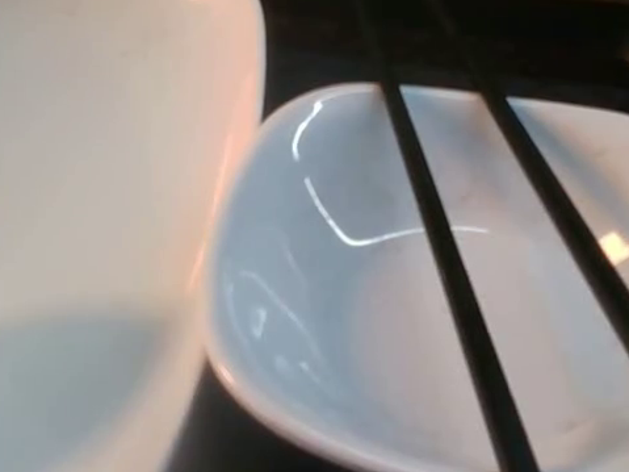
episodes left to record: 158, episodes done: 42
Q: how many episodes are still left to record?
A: there are 158 episodes left to record.
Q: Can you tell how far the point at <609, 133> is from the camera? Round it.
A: about 31 cm
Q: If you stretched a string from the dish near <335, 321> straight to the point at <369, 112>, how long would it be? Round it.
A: about 6 cm
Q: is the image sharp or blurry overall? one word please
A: blurry
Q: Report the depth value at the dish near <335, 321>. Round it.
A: about 29 cm
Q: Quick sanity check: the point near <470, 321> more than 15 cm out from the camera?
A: yes
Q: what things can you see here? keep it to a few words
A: two white dishes, two dark bars
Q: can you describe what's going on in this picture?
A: it's a close-up of two smooth, shiny white dishes side by side against a dark background. two thin dark bars run diagonally across the dish on the right, and light reflects off its glossy surface.
